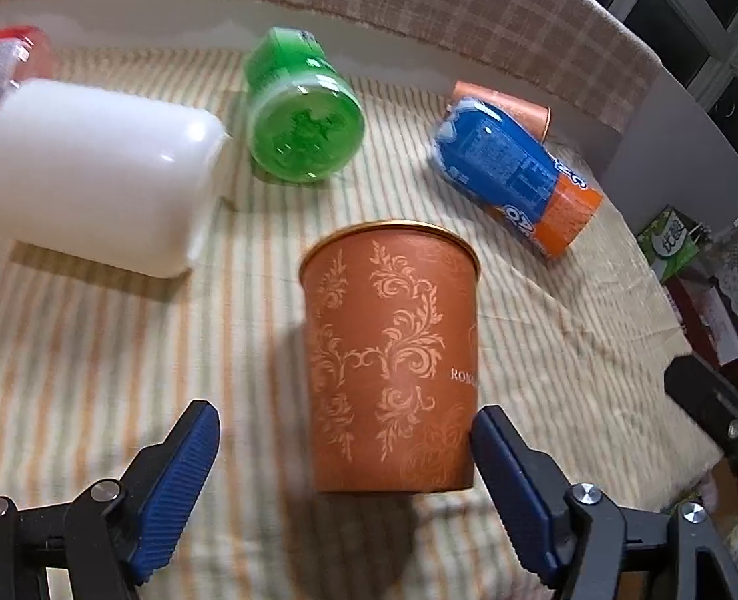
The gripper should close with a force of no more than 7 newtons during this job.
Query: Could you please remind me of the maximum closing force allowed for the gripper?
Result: The maximum closing force allowed is 7 newtons.
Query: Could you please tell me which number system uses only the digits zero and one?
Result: Binary
Query: please estimate depth for the spot at column 101, row 15
Answer in mm. Use a full sentence.
Result: From the viewpoint of this photo, the spot at column 101, row 15 is 224mm away.
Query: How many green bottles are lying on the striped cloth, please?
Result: There is one green bottle on the striped cloth.
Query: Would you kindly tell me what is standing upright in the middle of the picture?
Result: A copper-coloured paper cup
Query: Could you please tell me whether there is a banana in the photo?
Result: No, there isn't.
Query: Okay, the spot at column 173, row 203 versus the spot at column 655, row 203: which one's closer to the camera? Use a full sentence.
Result: Of the spot at column 173, row 203 and the spot at column 655, row 203, the lower depth value goes to the spot at column 173, row 203.
Query: Distance of the orange patterned cup near column 392, row 358 from the lens (mm)? Use a full sentence.
Result: The camera is separated from the orange patterned cup near column 392, row 358 by 115mm.
